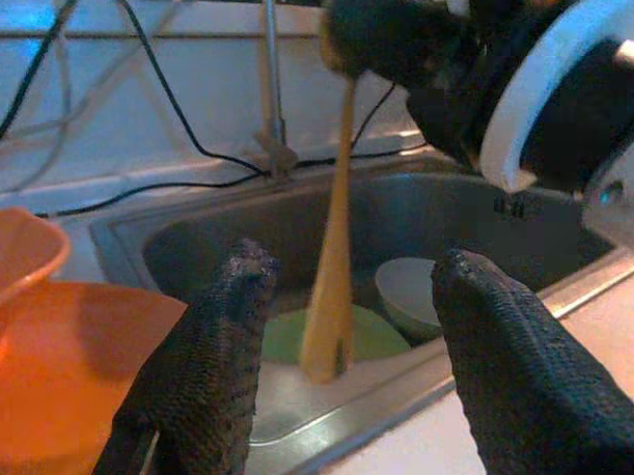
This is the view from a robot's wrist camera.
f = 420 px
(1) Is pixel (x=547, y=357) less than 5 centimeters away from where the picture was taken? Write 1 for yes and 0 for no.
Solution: 0
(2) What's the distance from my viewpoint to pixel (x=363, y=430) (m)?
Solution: 0.189
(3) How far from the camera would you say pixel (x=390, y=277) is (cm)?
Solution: 59.7
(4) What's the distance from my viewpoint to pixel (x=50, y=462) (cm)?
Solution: 17.2
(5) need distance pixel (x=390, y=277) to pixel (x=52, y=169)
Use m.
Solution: 0.456
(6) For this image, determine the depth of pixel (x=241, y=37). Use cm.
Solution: 56.9
